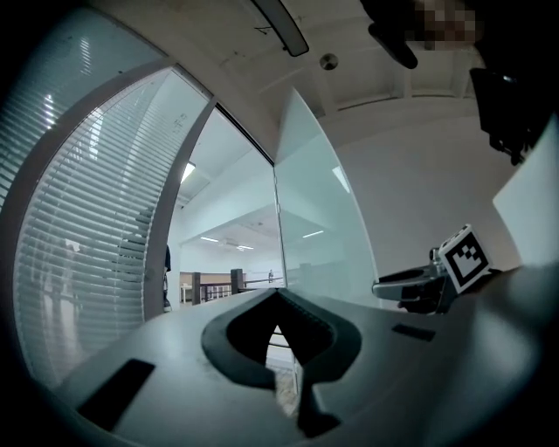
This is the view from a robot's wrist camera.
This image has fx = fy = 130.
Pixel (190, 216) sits 3172 millimetres from the camera.
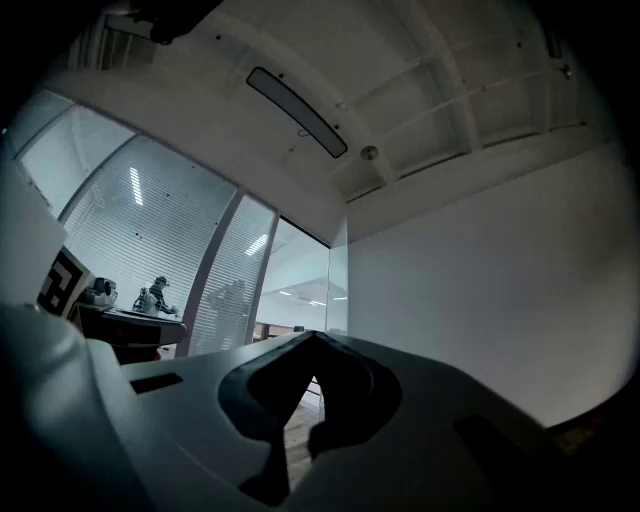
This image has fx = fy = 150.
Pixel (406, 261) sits 1548 millimetres from the camera.
